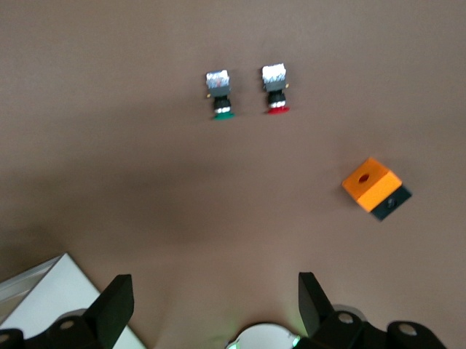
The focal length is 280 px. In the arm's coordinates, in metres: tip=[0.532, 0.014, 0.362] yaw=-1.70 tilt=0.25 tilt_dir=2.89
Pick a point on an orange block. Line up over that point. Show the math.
Orange block: at (373, 182)
Spot straight below the gripper: (232, 136)
Gap right in the picture ≈ 0.235 m
Gap up in the picture ≈ -0.066 m
Picture right, in the arm's axes = (cos(yaw), sin(yaw)) = (cos(-1.70), sin(-1.70)) = (-0.129, -0.992)
Picture up, in the arm's axes = (-sin(yaw), cos(yaw)) = (0.992, -0.129)
Move = gap right · picture right + gap up · picture up = 0.235 · (-0.129, -0.992) + (-0.066) · (0.992, -0.129) = (-0.096, -0.225) m
New position = tip + move = (0.532, 0.014) + (-0.096, -0.225) = (0.436, -0.211) m
Distance to move = √((-0.096)² + (-0.225)²) = 0.245 m
Lined up before moving (within 0.02 m)? 0.245 ≥ 0.02, so no
